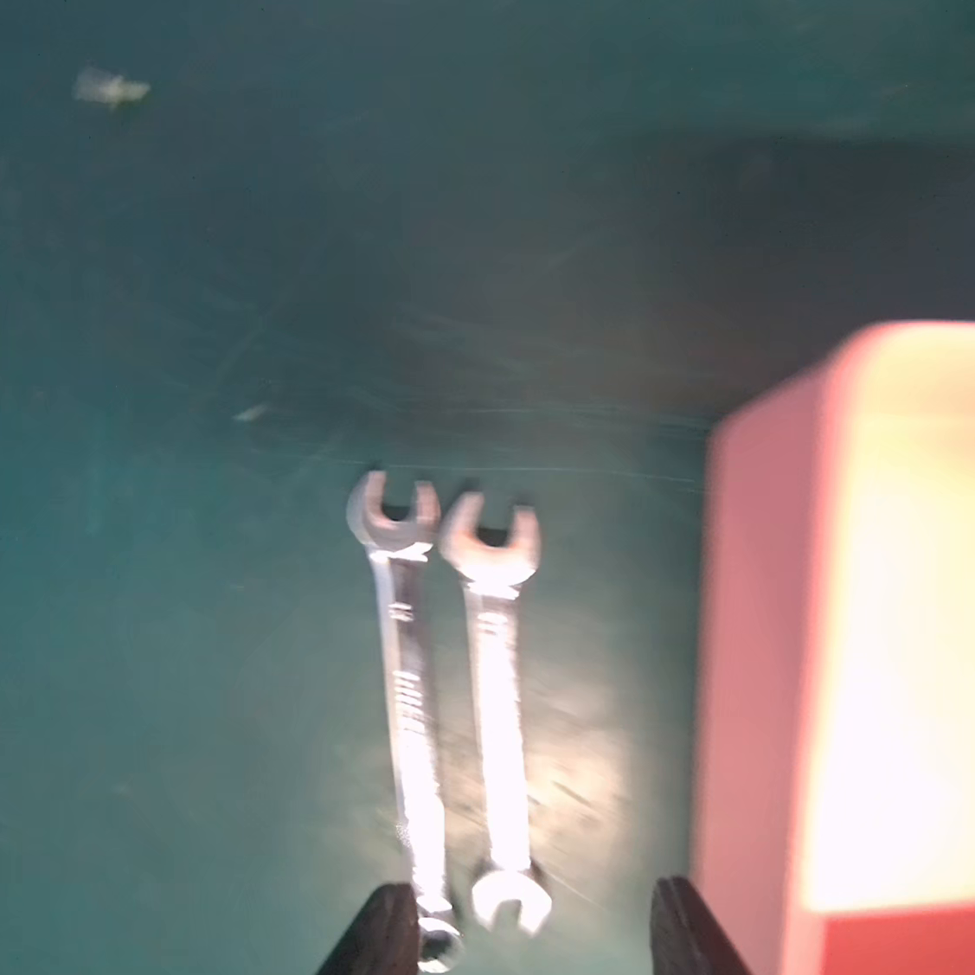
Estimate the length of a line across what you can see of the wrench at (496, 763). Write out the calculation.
Actual size ≈ 12.6 cm
Opposite edges: (489, 546), (501, 904)
Size in the image = √((501 - 489)² + (904 - 546)²) = 358 px
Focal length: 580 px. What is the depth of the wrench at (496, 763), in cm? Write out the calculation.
Depth = focal length · actual size / size in the image = 580 · 12.6 / 358 = 20.4 cm
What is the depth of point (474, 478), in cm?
18.8
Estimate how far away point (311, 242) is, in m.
0.172
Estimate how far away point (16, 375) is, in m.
0.173
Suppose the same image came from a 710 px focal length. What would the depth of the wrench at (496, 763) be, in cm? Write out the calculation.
Depth = focal length · actual size / size in the image = 710 · 12.6 / 358 = 25.0 cm
